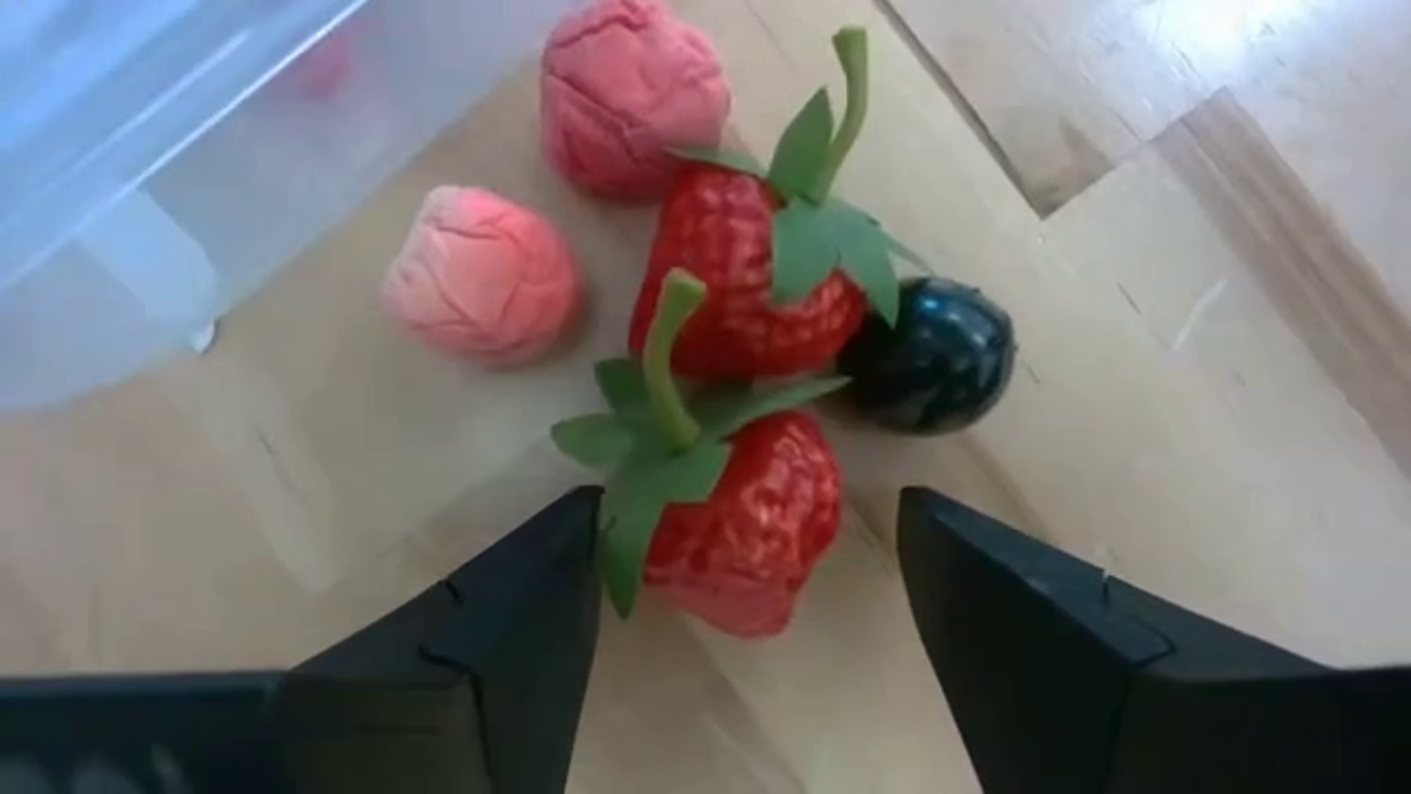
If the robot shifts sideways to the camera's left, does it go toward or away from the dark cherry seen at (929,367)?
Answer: Away from
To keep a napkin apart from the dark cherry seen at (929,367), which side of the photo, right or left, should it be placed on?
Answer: Left
